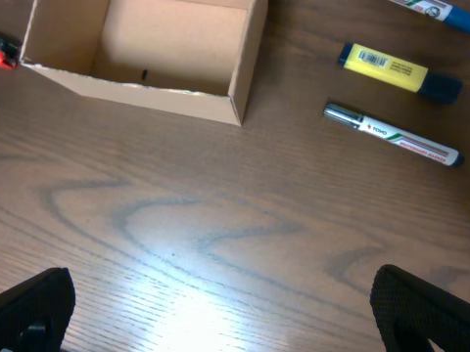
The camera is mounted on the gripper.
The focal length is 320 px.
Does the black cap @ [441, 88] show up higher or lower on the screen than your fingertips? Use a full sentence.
In the photo, the black cap @ [441, 88] appears higher than the fingertips.
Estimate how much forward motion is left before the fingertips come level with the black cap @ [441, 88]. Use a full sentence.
The remaining forward travel before the fingers are even with the black cap @ [441, 88] is 23.8 centimeters.
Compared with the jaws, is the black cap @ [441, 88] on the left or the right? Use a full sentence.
To center on the black cap @ [441, 88], the arm must translate right.
